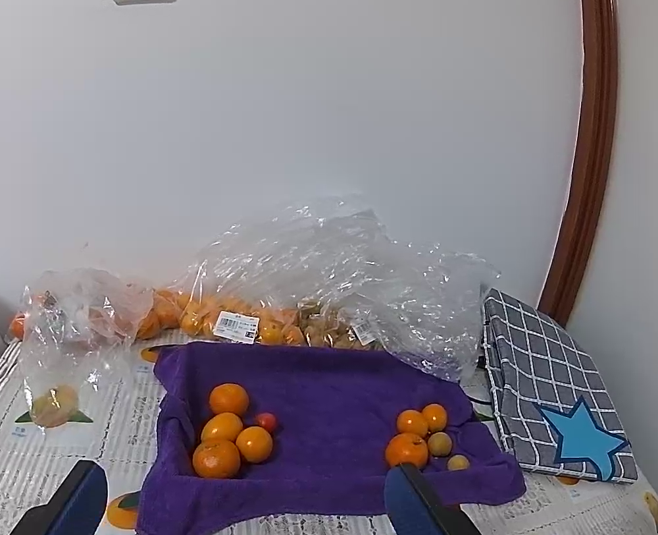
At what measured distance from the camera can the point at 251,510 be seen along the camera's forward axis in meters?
0.281

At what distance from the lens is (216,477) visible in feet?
0.970

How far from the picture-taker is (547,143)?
27.18 inches

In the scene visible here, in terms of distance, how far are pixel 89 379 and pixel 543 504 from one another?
0.528 m

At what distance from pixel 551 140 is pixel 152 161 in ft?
2.343

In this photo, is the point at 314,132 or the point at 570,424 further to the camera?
the point at 314,132

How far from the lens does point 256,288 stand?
57.0 centimetres

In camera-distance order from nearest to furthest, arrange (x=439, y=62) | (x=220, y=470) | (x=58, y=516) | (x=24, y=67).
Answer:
(x=58, y=516) < (x=220, y=470) < (x=24, y=67) < (x=439, y=62)

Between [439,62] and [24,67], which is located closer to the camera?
[24,67]

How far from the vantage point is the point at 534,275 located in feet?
2.577

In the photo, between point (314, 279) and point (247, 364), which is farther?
point (314, 279)

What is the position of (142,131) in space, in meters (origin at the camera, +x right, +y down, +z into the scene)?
(-0.255, -0.210, 0.523)

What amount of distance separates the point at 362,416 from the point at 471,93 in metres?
0.551

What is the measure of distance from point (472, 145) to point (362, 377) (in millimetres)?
442

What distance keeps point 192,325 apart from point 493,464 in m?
0.417

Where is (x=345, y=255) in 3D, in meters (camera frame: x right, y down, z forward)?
(0.024, -0.017, 0.591)

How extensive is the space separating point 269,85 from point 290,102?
40 mm

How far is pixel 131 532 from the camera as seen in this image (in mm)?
236

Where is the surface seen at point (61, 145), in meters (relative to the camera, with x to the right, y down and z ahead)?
(-0.379, -0.207, 0.492)

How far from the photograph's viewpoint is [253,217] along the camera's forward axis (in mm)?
550

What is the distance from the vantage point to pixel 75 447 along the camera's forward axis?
30.3 centimetres

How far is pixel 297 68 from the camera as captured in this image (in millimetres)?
551

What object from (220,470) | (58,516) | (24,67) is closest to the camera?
(58,516)
